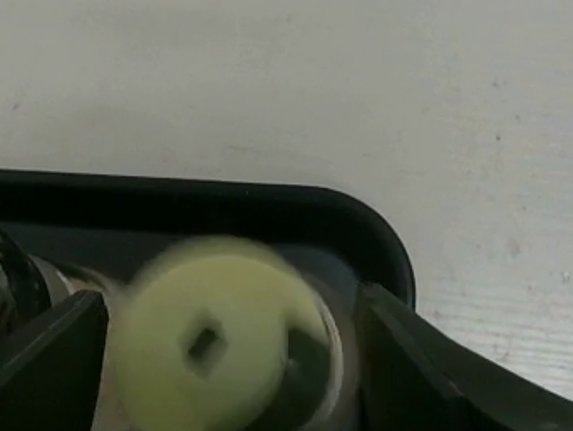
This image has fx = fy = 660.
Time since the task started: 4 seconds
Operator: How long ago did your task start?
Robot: 4 seconds ago
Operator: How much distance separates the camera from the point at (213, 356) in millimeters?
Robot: 136
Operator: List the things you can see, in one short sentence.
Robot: I can see a black tray, a round yellow-green object, a partly visible item at the left, dark gripper fingers and a pale tabletop.
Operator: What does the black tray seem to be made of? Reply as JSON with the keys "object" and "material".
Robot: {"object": "black tray", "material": "plastic"}
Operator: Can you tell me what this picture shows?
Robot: It shows a blurry, round, pale yellow-green object with a dark mark in its middle between my dark gripper fingers, over a black tray on a whitish surface.
